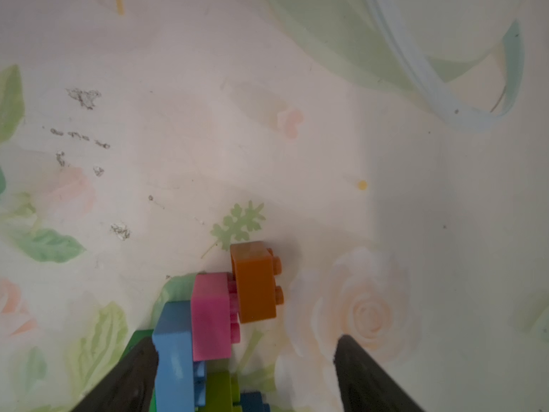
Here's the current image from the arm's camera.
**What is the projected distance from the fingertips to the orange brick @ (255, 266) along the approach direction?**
0.035 metres

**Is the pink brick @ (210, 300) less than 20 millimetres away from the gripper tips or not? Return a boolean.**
False

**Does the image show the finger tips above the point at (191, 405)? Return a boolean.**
True

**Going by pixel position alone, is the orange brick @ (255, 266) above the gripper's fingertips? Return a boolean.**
True

